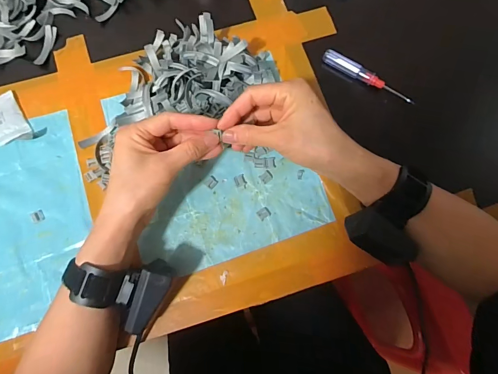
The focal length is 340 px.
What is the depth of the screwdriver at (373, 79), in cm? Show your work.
Opposite edges: (323, 54), (414, 103)
True span across the line of sight: about 12.6 cm
Span in the image = sqrt((414 - 323)^2 + (103 - 54)^2) = 103 px
Distance from the camera = focal length * true span / span in the image = 340 * 12.6 / 103 = 41.6 cm
